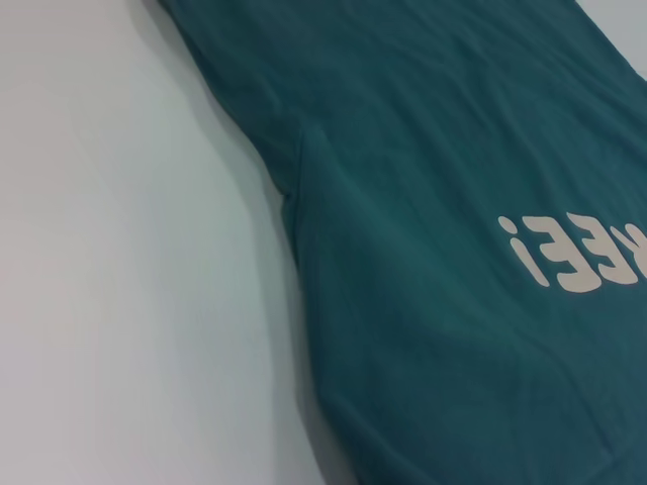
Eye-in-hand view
Q: Depth order question: does the spot at pixel column 202, row 443 come after the spot at pixel column 417, row 196 going away from the camera? (yes/no)
A: no
Q: Work out whether the spot at pixel column 158, row 183 or the spot at pixel column 160, row 322 is the more distant one.
A: When the spot at pixel column 158, row 183 and the spot at pixel column 160, row 322 are compared by camera distance, the farther is the spot at pixel column 158, row 183.
Q: Can you tell how far the spot at pixel column 423, row 33 is from the camera?
A: As far as I can tell, the spot at pixel column 423, row 33 is 46.6 centimeters from the camera.
Q: Which one is more in the foreground, the spot at pixel column 334, row 302 or the spot at pixel column 601, row 374?
A: Between the spot at pixel column 334, row 302 and the spot at pixel column 601, row 374, the one closer to the camera is the spot at pixel column 334, row 302.
Q: Distance from the spot at pixel column 202, row 443 to the spot at pixel column 158, row 183?
A: The spot at pixel column 158, row 183 and the spot at pixel column 202, row 443 are 11.5 centimeters apart.
